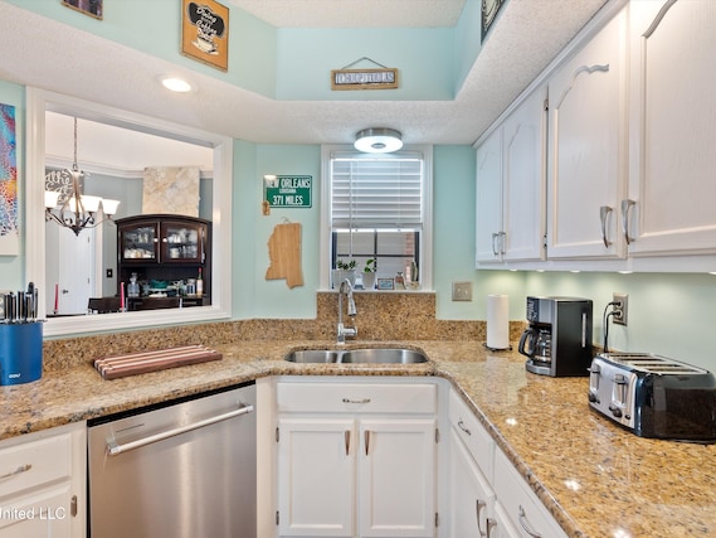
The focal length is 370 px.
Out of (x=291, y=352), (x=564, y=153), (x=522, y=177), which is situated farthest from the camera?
(x=291, y=352)

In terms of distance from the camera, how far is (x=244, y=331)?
2.26 meters

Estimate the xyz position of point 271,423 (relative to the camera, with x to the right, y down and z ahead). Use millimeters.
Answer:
(-399, 709, 1712)

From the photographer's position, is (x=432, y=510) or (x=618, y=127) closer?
(x=618, y=127)

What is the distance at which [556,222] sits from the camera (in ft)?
4.47

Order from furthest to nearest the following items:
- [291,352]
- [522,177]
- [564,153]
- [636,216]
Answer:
[291,352], [522,177], [564,153], [636,216]

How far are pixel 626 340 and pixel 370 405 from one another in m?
1.06

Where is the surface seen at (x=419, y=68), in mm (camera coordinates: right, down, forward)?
(277, -901, 1683)

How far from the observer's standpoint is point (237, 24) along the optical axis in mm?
1579

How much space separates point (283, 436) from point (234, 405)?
0.29 m

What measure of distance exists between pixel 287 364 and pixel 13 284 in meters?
1.17

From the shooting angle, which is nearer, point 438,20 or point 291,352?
point 438,20

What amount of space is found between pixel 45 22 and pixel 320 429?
1783 millimetres

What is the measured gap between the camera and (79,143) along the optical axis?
4.02 meters

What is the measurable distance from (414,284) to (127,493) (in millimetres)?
1672

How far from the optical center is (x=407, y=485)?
1710 mm

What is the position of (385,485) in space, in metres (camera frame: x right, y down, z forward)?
(0.13, 0.99, 1.71)

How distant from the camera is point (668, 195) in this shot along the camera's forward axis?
0.87 m

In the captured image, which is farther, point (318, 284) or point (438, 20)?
point (318, 284)

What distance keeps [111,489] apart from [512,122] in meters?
2.15

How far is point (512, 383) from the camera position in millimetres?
1438

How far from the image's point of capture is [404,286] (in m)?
2.31

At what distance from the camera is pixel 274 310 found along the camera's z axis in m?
2.33
